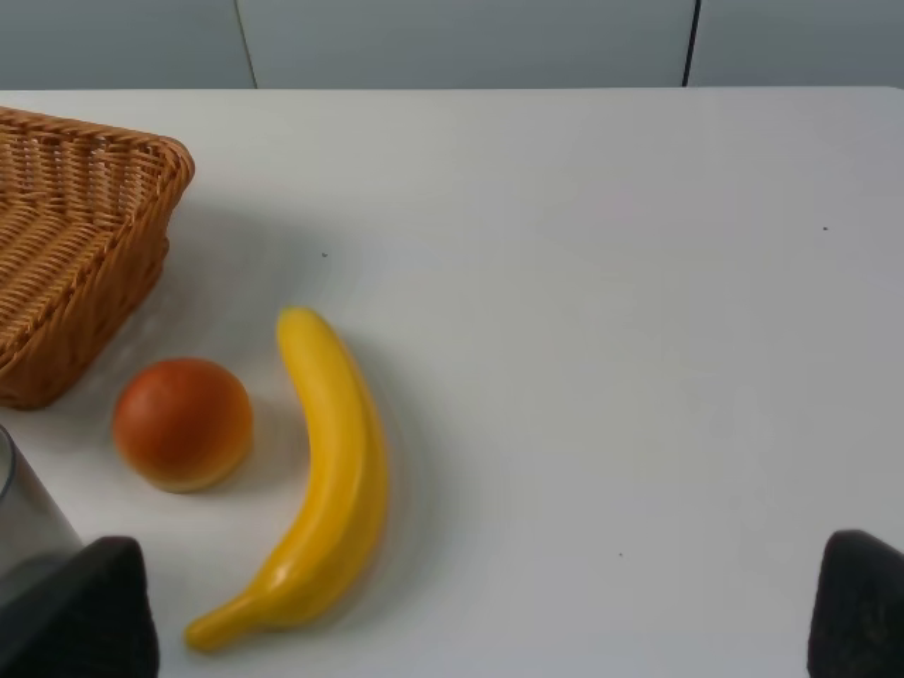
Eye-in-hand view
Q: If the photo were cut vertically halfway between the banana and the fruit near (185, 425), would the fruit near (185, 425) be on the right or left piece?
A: left
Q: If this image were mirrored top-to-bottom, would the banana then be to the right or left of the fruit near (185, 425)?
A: right
